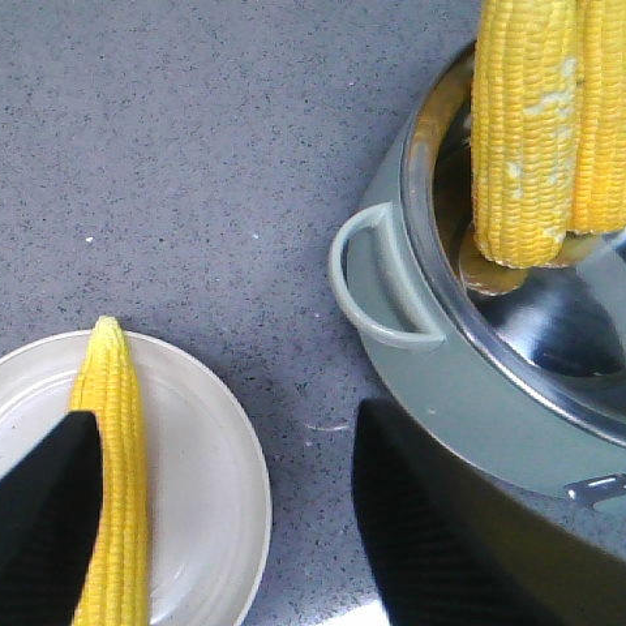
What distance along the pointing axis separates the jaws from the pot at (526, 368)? 137 mm
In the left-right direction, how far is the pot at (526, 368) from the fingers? right 129 mm
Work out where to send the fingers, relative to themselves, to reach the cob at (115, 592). left 50 mm, down 178 mm and forward 134 mm
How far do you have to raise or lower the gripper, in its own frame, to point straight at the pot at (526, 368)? down 60 mm
